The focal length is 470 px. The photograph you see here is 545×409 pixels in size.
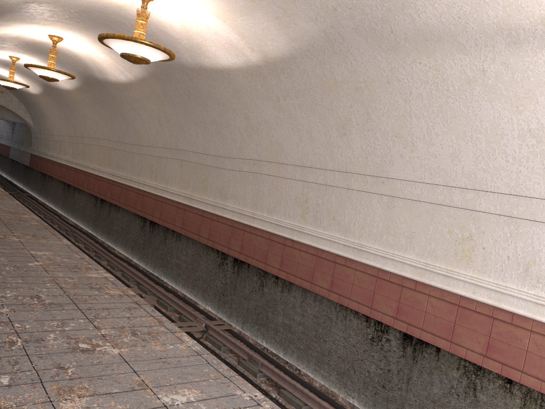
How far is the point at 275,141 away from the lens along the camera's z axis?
7.87m

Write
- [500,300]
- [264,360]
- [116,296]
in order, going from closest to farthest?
[500,300]
[116,296]
[264,360]

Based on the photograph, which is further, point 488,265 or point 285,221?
point 285,221

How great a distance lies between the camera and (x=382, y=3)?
4634mm

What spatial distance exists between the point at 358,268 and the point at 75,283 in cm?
389

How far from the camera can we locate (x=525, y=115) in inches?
178

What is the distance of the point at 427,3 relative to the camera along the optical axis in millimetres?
4354

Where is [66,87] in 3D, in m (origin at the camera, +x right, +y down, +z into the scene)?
(-6.52, -3.72, 14.96)

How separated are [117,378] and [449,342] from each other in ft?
12.1

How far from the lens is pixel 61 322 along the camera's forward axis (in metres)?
4.93

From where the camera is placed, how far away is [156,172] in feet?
39.5

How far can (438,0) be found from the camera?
4.25 metres

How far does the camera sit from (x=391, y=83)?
17.9 ft

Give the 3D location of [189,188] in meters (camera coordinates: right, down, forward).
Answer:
(-1.88, -0.35, 10.64)

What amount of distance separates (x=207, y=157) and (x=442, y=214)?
5.56 metres

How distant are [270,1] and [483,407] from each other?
5158mm

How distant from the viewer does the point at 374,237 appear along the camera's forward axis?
6.44 meters

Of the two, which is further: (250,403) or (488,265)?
(488,265)

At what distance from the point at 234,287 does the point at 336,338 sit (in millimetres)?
2710

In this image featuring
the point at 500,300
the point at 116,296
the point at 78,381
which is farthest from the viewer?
the point at 116,296

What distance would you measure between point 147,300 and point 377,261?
15.5 feet

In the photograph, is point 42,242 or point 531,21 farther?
point 42,242

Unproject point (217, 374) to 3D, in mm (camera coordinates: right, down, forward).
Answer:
(-507, 1580, 4385)
